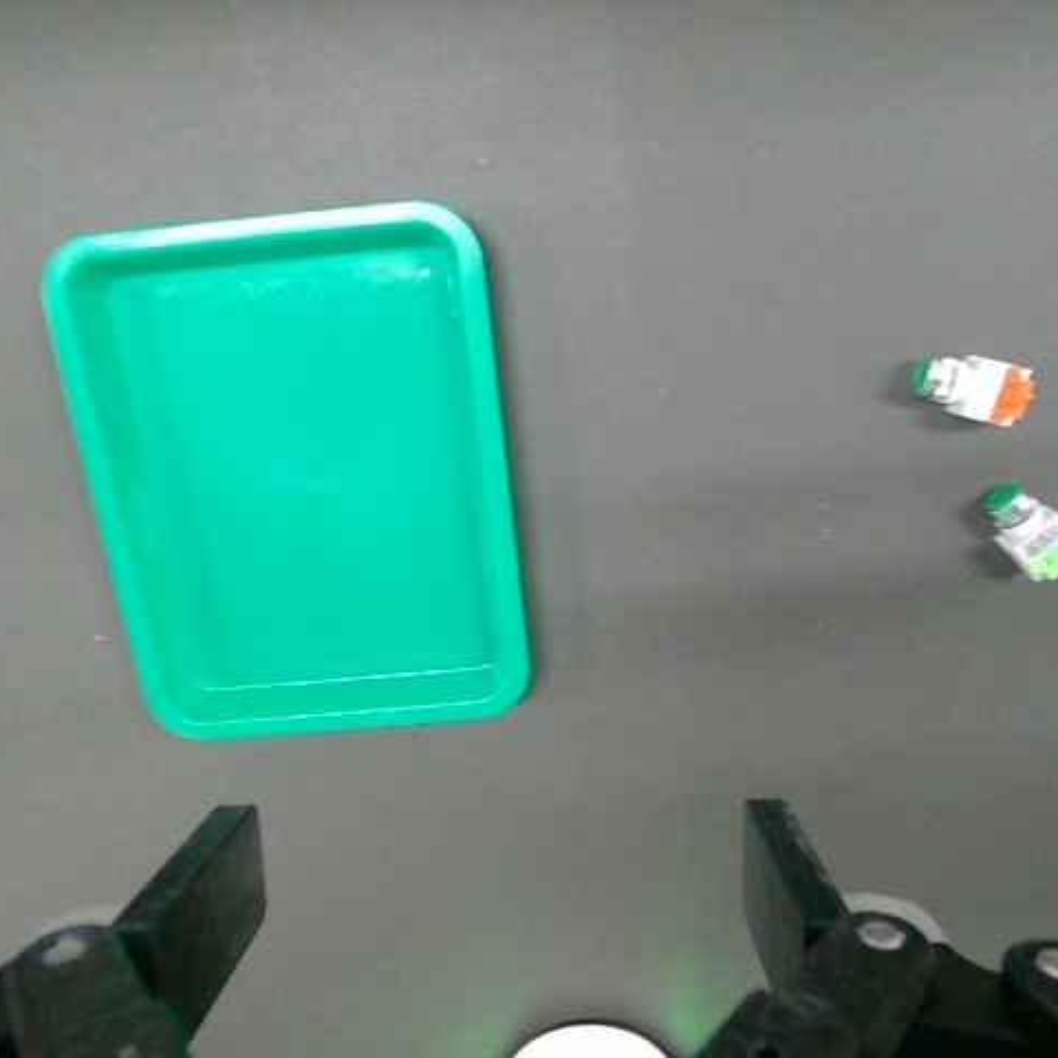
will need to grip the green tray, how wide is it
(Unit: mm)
264 millimetres.

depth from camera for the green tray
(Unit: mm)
545 millimetres.

